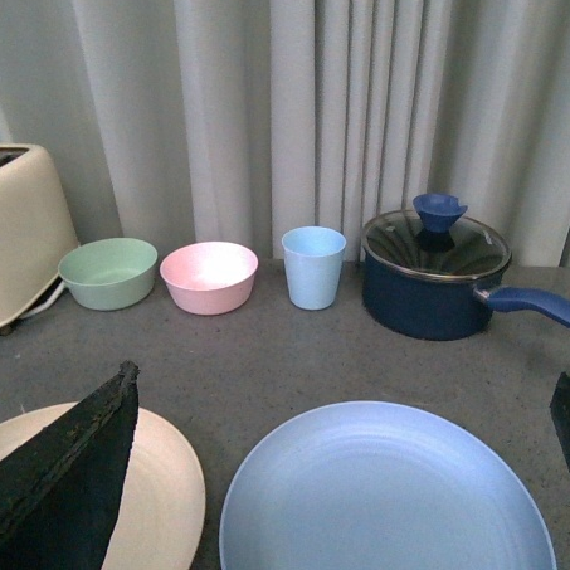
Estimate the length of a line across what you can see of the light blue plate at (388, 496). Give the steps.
Actual span ≈ 21.4 cm
Edge pixels: (230, 485), (524, 485)
Apparent span = 524 - 230 = 294 px
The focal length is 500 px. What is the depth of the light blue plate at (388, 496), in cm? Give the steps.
Depth = focal length · actual span / apparent span = 500 · 21.4 / 294 = 36.4 cm
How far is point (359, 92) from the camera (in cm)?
57.3
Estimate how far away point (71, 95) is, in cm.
63.6
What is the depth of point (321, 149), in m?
0.624
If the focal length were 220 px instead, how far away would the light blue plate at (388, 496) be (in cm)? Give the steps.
Depth = focal length · actual span / apparent span = 220 · 21.4 / 294 = 16.0 cm
